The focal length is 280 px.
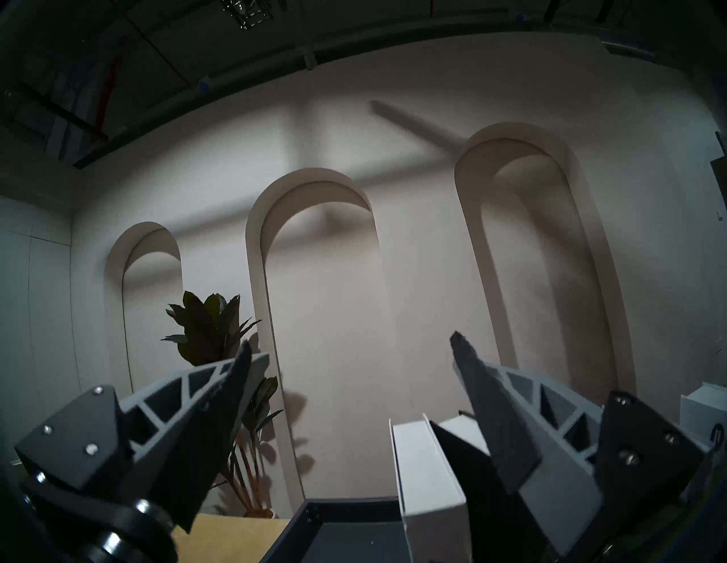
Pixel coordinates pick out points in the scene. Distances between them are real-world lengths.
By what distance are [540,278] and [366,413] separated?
133.2 cm

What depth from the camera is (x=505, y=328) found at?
1576 millimetres

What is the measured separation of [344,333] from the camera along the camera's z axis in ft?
5.62

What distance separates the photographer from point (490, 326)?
1411mm

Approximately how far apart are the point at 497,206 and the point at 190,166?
2.09m

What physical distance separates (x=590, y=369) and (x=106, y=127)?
519.7 centimetres

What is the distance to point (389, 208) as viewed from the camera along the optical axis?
1566 millimetres

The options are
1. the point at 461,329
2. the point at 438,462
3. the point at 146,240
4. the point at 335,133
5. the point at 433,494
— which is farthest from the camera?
the point at 146,240

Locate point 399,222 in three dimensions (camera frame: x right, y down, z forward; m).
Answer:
(0.224, -0.338, 1.548)

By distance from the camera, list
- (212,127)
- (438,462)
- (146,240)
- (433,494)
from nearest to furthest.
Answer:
(433,494) → (438,462) → (212,127) → (146,240)

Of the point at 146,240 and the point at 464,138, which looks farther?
the point at 146,240

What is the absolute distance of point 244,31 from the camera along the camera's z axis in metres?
2.73

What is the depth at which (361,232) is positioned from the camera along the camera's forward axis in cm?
177.1

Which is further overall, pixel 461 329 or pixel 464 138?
pixel 464 138

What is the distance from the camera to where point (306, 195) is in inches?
73.19

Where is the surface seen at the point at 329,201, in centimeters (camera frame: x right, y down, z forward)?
(-19.9, -54.2, 182.8)

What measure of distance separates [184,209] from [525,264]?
223.4 cm

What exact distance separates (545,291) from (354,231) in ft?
4.03

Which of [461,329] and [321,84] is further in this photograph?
[321,84]

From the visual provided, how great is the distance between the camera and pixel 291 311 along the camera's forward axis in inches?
70.11

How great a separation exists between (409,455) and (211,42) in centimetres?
439.1

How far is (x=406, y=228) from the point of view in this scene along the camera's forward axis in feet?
5.05

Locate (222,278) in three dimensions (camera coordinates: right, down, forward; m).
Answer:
(-0.847, -0.025, 1.659)
